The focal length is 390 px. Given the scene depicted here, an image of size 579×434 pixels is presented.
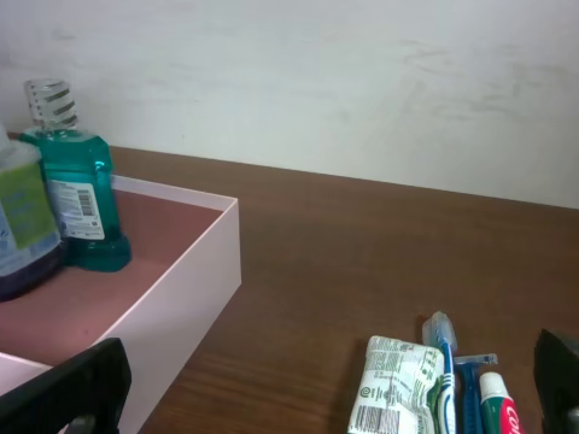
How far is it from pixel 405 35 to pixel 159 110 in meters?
0.398

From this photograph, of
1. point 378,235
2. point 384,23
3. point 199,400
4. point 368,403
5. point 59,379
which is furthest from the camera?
point 384,23

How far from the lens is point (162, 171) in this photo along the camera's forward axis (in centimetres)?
61.4

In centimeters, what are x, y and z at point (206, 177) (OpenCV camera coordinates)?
(-12.3, -5.9, 59.9)

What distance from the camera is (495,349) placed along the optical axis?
0.321 m

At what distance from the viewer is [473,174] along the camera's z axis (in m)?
0.575

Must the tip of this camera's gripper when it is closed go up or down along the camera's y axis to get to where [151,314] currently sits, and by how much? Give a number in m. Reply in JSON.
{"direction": "down", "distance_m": 0.022}

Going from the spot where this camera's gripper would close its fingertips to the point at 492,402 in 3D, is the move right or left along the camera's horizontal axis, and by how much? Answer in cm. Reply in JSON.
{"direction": "right", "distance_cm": 13.0}

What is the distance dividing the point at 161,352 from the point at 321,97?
1.437 ft

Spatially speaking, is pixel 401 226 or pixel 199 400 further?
pixel 401 226

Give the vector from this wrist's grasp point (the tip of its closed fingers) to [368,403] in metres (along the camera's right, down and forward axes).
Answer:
(0.043, 0.080, 0.143)

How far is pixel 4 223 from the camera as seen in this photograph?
0.961 ft

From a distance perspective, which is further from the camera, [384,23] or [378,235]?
[384,23]

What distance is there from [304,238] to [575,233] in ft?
1.216

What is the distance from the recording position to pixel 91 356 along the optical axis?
0.268 feet

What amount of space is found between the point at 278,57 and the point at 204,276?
388 mm

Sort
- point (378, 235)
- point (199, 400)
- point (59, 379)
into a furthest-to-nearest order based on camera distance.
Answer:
point (378, 235)
point (199, 400)
point (59, 379)

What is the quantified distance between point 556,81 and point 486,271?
28.7 cm

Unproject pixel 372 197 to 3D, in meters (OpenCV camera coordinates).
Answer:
(0.122, -0.029, 0.569)

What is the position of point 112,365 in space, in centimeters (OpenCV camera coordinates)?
(-3.8, 3.2, 8.8)

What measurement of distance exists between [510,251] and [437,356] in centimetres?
25.0

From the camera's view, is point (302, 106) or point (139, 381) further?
point (302, 106)

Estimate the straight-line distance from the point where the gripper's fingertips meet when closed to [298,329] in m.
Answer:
0.248

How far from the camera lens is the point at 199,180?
23.37 inches

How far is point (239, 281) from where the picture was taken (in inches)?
15.14

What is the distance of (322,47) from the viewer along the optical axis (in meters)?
0.546

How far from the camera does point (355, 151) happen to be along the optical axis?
0.604 meters
